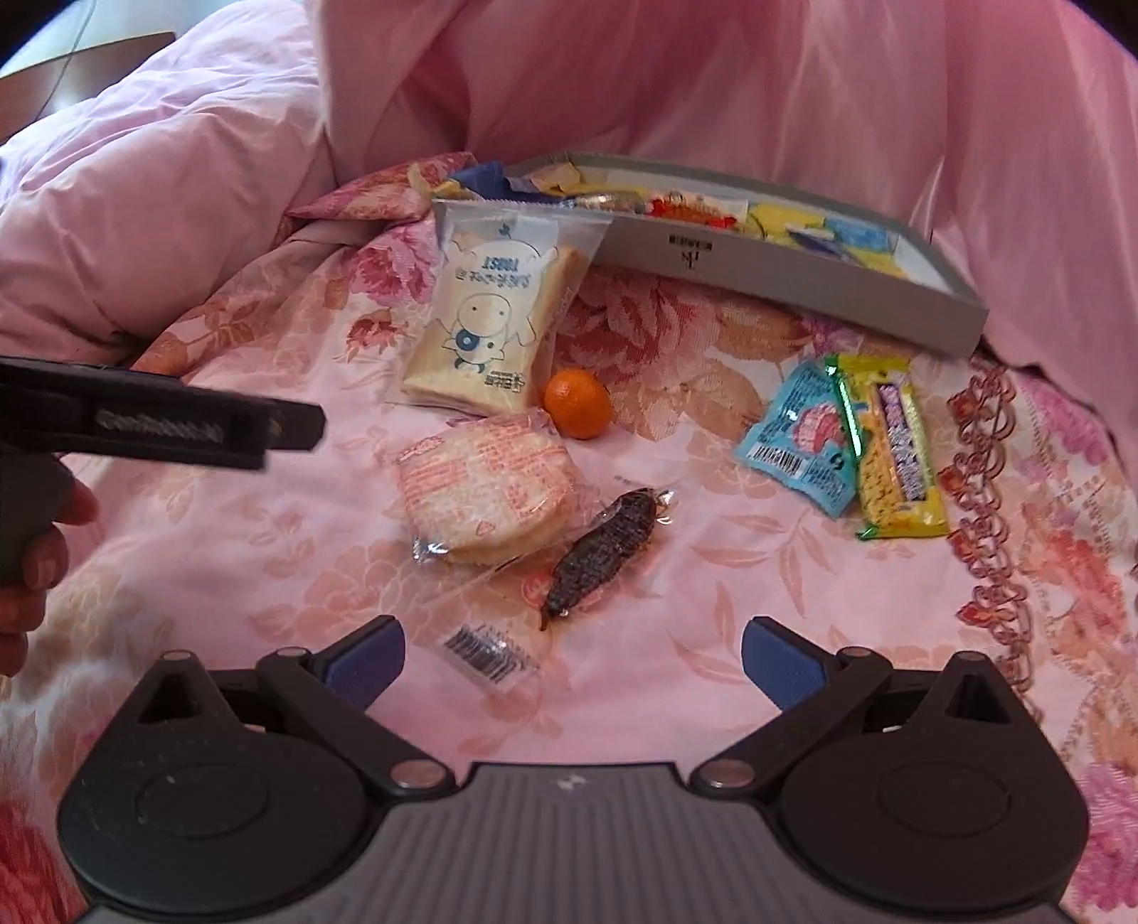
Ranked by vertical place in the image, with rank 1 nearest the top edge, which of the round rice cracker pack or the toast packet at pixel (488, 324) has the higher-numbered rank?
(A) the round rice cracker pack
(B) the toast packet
A
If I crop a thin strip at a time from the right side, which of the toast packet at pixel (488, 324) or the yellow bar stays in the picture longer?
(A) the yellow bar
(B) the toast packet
B
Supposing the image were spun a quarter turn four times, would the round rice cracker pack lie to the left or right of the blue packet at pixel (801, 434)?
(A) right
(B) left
B
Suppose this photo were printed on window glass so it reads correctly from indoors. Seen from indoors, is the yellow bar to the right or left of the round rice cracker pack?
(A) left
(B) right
B
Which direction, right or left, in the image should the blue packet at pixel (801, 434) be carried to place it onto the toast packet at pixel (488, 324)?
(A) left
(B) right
A
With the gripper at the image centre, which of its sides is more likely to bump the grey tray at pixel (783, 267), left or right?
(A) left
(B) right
B
